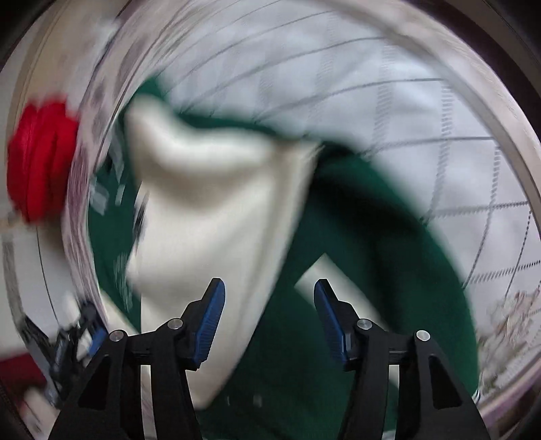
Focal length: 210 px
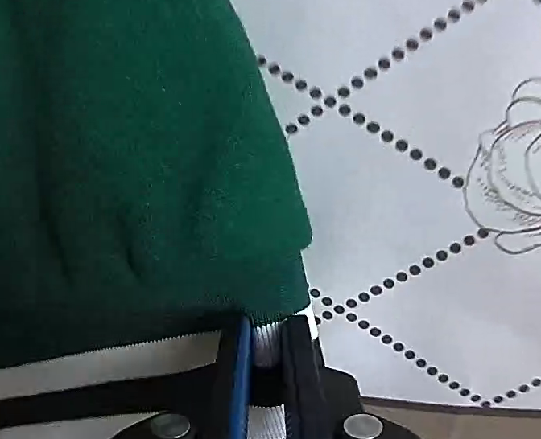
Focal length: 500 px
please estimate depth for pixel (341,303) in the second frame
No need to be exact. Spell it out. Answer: Five inches
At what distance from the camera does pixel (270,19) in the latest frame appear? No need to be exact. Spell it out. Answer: Four inches
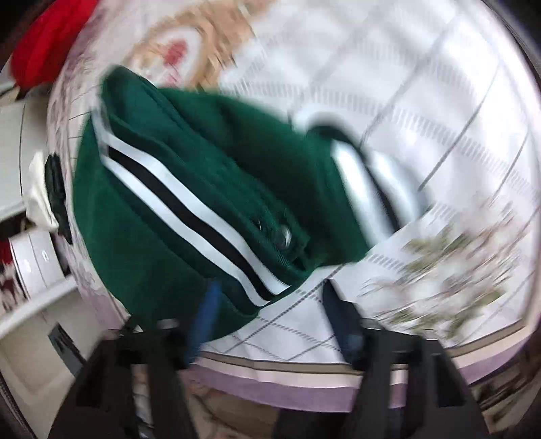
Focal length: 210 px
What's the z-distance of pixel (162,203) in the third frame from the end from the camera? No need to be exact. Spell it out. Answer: Seven inches
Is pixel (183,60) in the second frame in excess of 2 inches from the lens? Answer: Yes
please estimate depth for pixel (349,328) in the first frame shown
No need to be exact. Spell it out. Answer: Three inches
